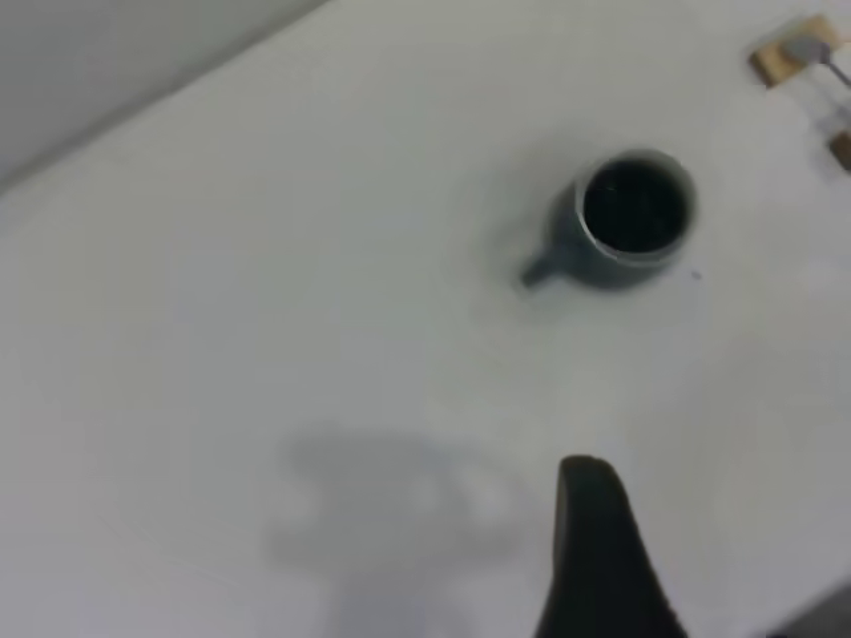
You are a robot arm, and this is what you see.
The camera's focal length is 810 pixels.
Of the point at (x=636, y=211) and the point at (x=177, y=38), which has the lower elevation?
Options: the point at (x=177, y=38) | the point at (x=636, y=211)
the point at (x=177, y=38)
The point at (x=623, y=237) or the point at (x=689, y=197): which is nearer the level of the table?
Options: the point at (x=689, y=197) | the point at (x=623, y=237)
the point at (x=623, y=237)
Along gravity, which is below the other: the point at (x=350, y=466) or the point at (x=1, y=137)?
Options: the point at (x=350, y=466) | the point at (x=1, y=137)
the point at (x=350, y=466)
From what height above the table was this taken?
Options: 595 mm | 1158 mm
595 mm
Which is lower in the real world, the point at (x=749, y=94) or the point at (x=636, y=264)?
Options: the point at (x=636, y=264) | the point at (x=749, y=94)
the point at (x=749, y=94)
